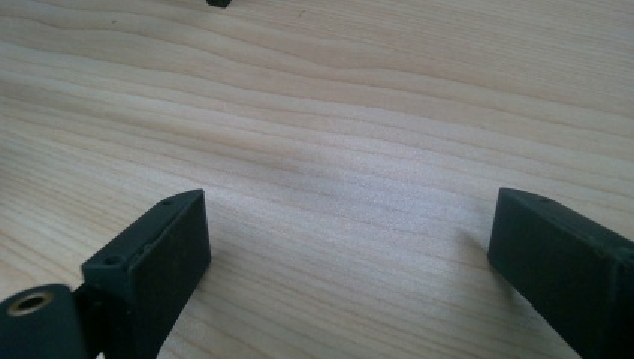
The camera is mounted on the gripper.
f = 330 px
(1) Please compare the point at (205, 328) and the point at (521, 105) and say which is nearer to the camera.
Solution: the point at (205, 328)
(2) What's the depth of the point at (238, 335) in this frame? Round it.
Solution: approx. 11 cm
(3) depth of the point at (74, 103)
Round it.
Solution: approx. 16 cm
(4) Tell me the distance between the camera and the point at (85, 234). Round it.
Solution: approx. 13 cm
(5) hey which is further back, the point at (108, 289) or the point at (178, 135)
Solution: the point at (178, 135)
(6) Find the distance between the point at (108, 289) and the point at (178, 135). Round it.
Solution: approx. 10 cm
